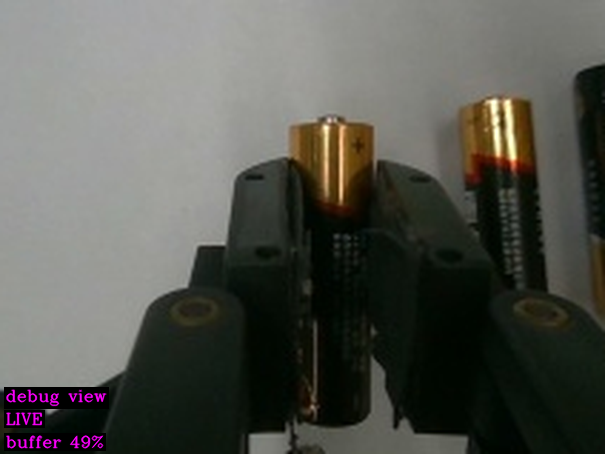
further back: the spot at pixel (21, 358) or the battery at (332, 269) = The spot at pixel (21, 358).
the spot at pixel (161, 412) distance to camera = 5.5 cm.
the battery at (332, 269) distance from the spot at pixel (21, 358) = 7.4 cm.
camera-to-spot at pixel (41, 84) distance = 12.7 cm.
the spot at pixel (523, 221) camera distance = 12.0 cm.
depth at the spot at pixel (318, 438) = 13.0 cm.
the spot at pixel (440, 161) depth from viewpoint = 13.3 cm.
